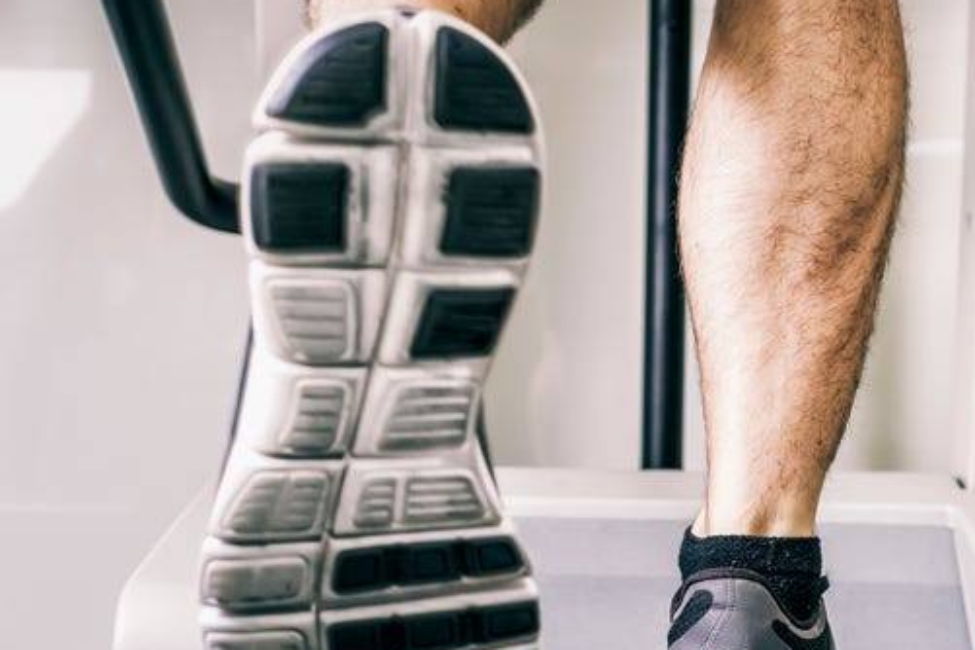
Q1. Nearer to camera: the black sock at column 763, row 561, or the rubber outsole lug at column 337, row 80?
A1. The rubber outsole lug

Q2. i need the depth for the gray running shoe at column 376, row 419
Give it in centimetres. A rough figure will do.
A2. 78cm

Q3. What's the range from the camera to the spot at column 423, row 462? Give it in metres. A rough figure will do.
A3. 0.78m

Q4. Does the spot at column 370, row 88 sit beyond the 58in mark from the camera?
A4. No

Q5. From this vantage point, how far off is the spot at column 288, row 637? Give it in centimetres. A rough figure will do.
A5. 77cm

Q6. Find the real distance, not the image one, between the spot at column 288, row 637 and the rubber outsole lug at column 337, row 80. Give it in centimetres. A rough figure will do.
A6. 23cm

